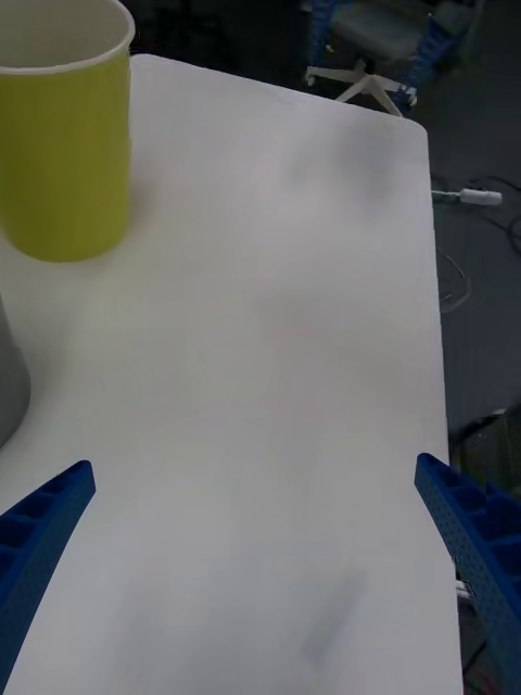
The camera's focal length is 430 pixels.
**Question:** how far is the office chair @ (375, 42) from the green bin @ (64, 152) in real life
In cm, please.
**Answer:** 218.8

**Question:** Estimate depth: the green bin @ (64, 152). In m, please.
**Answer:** 0.396

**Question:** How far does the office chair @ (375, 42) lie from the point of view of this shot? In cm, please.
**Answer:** 201.3

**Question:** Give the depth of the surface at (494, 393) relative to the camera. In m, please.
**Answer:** 1.578

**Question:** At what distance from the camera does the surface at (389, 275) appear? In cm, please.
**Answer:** 59.0

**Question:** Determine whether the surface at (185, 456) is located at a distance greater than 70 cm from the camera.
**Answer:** No

